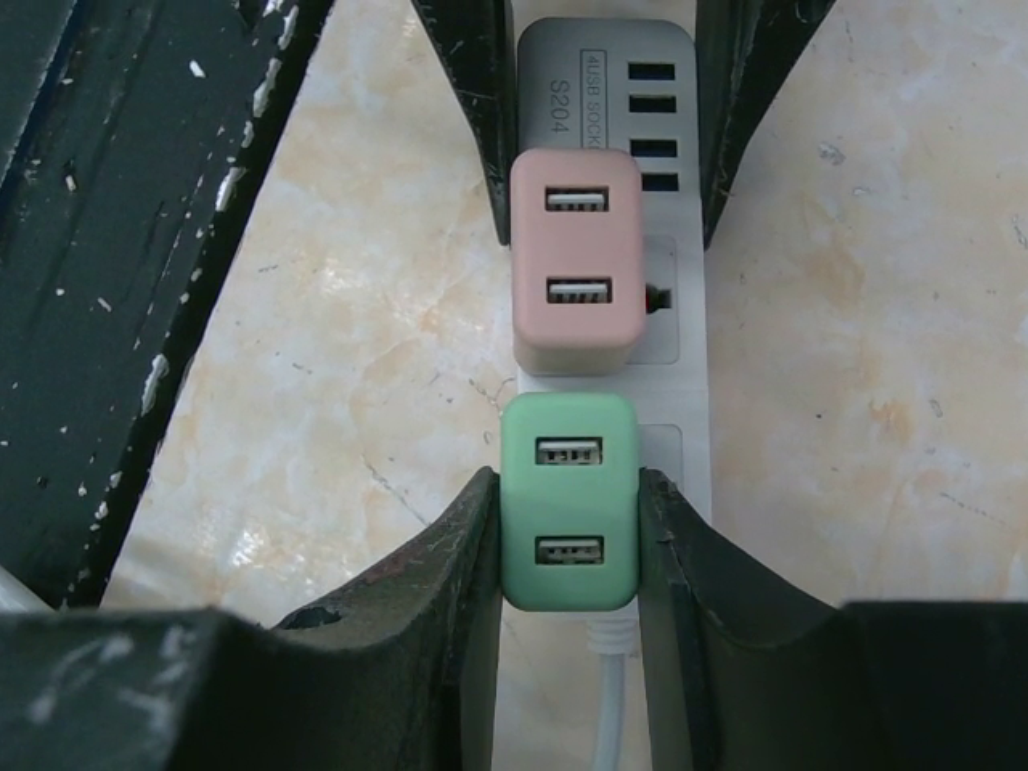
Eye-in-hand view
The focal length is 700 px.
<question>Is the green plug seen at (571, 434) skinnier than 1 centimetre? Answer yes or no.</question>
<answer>no</answer>
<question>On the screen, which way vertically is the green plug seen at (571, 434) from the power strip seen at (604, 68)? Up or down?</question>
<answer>down</answer>
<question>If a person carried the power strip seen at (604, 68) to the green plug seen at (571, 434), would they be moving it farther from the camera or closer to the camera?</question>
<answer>closer</answer>
